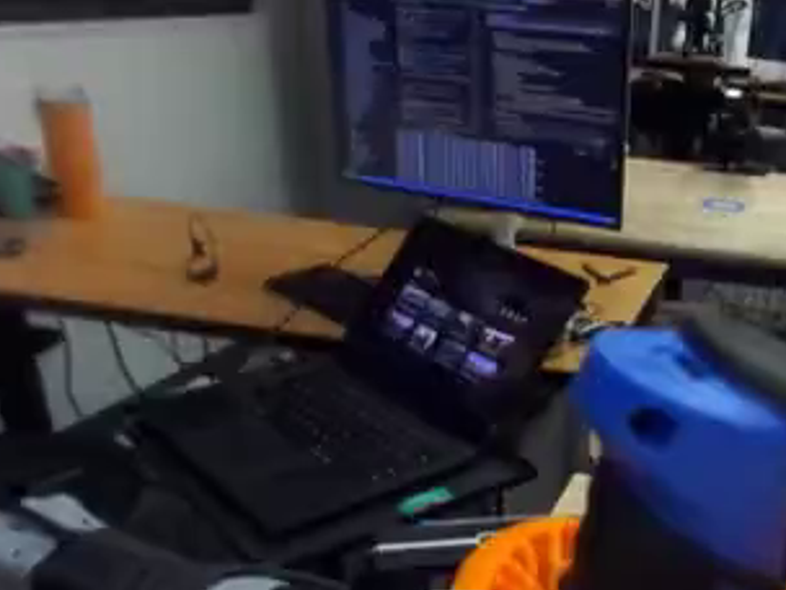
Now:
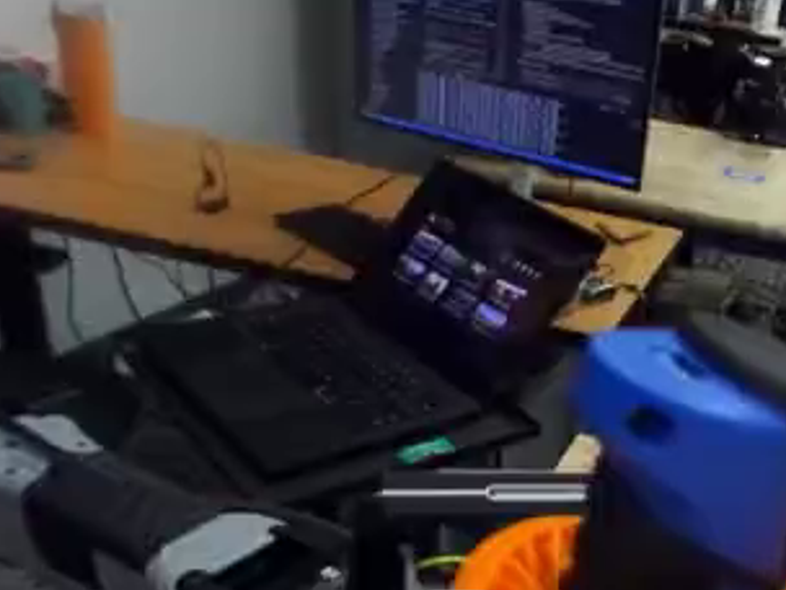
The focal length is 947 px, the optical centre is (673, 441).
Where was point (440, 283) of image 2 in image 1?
[430, 335]
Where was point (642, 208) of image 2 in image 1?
[626, 245]
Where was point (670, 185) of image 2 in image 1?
[652, 220]
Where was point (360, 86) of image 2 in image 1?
[341, 149]
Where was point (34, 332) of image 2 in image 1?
[35, 412]
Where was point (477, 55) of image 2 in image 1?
[452, 111]
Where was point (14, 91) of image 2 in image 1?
[2, 179]
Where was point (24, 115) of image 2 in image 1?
[14, 201]
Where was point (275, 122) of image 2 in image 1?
[260, 188]
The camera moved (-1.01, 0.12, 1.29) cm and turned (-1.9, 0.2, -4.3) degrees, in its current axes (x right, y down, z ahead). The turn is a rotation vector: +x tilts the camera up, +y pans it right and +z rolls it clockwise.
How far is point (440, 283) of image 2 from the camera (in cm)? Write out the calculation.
Match in image 1: (430, 335)
Lens distortion: small
Without the rotation = (430, 335) rotated by (1.9, -0.2, 4.3) degrees = (435, 285)
Parallax in x = 435 - 440 = -5 px, too small to triangulate
Estimated depth: about 105.8 cm
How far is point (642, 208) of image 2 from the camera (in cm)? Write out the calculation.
Match in image 1: (626, 245)
Lens distortion: small
Without the rotation = (626, 245) rotated by (1.9, -0.2, 4.3) degrees = (638, 209)
Parallax in x = 638 - 642 = -4 px, too small to triangulate
Estimated depth: about 214.3 cm
